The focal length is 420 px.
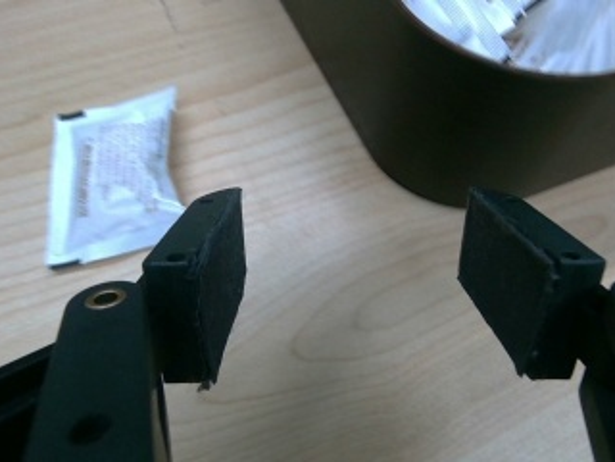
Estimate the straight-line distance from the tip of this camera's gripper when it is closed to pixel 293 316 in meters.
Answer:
0.04

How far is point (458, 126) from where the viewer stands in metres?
0.12

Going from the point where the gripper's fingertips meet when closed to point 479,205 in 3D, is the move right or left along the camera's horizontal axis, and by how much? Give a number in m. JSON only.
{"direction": "right", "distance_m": 0.020}

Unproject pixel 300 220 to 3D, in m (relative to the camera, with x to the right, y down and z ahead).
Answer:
(-0.002, -0.004, 0.151)

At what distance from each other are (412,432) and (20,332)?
123 mm

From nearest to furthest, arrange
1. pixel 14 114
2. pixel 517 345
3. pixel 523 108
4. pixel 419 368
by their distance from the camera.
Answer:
pixel 517 345 < pixel 523 108 < pixel 419 368 < pixel 14 114

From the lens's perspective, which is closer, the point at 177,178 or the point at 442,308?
the point at 442,308

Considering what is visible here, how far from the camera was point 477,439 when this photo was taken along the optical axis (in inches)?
4.64

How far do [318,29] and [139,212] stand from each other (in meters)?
0.10

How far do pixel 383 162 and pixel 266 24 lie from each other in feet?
0.33

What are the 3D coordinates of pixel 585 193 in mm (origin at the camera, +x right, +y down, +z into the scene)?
(108, -15, 157)

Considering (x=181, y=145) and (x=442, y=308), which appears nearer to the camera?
(x=442, y=308)

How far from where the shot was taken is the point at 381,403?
0.12 meters

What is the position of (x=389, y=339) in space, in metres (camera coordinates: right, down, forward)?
(0.026, 0.034, 0.131)

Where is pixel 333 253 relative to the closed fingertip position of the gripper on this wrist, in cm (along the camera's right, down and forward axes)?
(-0.6, 0.6, 3.4)

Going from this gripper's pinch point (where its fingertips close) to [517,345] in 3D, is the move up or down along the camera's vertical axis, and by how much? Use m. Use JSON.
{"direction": "down", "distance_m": 0.017}

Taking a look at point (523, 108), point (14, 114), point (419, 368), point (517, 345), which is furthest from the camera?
point (14, 114)

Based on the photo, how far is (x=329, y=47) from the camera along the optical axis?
0.17 meters

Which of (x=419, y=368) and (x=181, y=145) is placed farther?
(x=181, y=145)

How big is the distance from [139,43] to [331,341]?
16.1cm

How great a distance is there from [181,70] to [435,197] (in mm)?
123

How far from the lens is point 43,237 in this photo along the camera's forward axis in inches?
5.82

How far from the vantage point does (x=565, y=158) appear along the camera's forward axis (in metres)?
0.14

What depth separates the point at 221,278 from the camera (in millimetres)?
84

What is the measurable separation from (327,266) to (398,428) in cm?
5.4

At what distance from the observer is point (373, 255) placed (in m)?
0.14

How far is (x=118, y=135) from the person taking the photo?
0.16m
